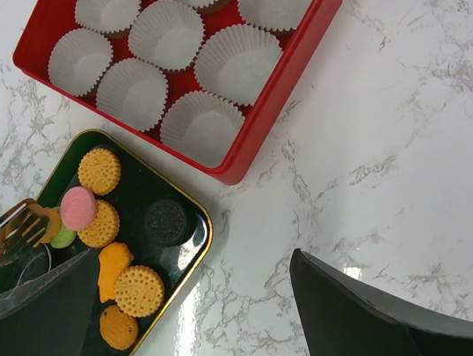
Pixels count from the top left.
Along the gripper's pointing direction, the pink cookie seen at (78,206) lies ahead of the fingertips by 15 centimetres.
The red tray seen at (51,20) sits 32 centimetres from the gripper's fingertips.
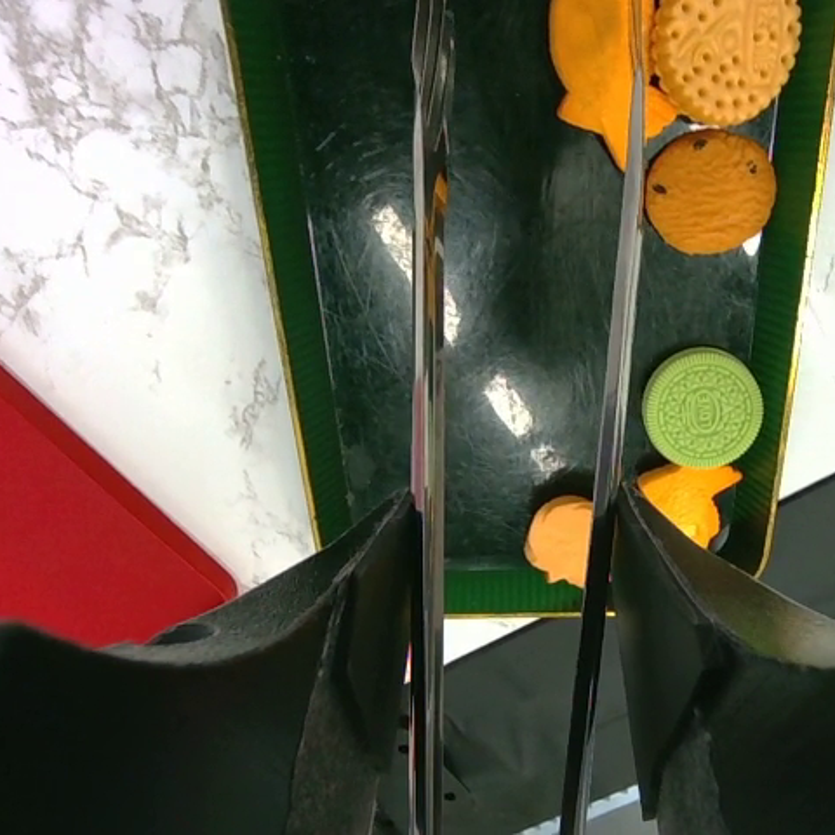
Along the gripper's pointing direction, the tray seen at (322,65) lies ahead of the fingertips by 15 centimetres.
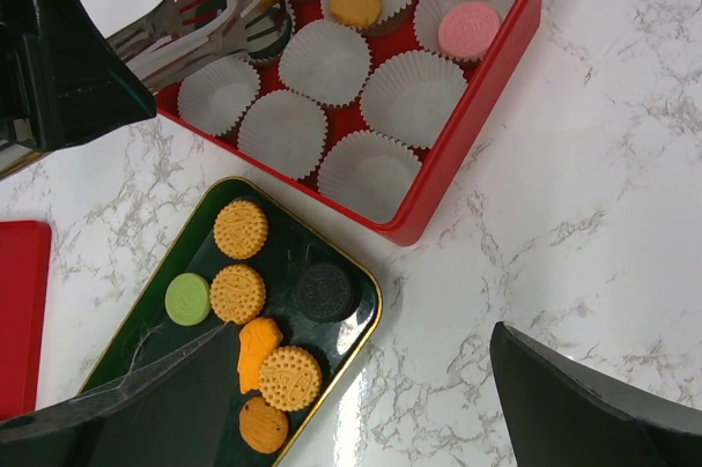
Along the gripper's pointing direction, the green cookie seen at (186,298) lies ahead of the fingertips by 15 centimetres.
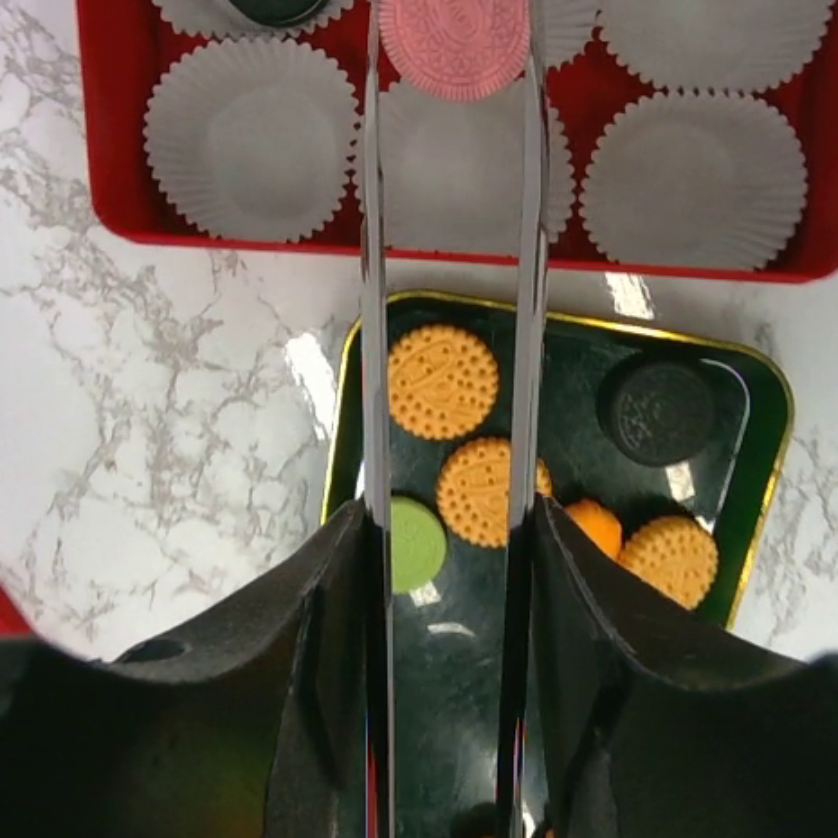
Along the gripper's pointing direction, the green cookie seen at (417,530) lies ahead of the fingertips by 8 centimetres.
